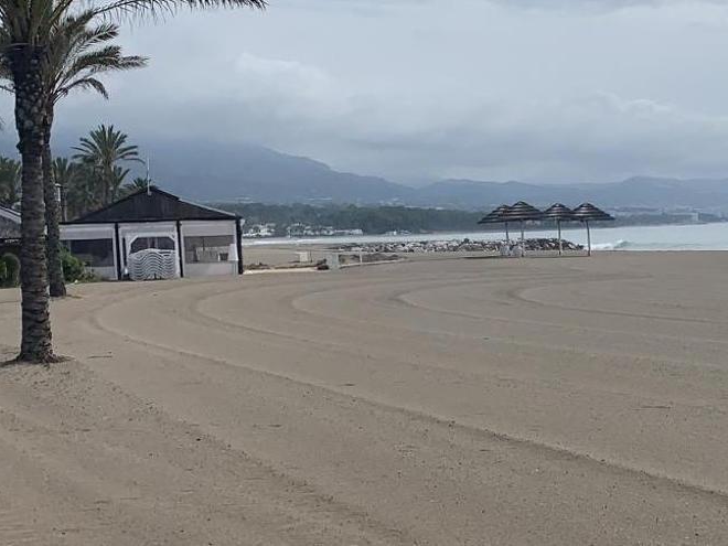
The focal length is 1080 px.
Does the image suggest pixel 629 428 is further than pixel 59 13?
No

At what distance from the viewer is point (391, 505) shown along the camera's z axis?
6514 millimetres

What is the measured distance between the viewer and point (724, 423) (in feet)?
28.8

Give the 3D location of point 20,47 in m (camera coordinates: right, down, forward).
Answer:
(-4.32, -2.83, 13.73)

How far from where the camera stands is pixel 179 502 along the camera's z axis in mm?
6765

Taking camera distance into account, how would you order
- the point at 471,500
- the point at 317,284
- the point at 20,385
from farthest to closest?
the point at 317,284 → the point at 20,385 → the point at 471,500

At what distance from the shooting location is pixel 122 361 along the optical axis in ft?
47.1

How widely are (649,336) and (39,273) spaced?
8.57m

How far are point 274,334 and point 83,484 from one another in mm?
10237

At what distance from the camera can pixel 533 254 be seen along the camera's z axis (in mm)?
66176

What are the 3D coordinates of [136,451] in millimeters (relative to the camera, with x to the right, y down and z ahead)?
(-1760, 1382, 8411)

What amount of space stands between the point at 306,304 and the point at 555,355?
38.6 ft

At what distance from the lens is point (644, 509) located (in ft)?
20.6

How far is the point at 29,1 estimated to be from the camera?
528 inches

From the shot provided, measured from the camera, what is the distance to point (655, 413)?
9.36 meters

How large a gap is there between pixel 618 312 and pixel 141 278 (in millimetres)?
28068

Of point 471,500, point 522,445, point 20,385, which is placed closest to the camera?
point 471,500

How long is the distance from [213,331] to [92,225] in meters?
29.5

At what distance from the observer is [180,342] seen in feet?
54.9

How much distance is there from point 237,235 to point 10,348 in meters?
32.0

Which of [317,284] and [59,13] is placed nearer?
[59,13]

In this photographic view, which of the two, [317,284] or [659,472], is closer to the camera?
[659,472]

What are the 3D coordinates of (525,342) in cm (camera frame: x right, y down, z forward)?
(230, 99, 1533)
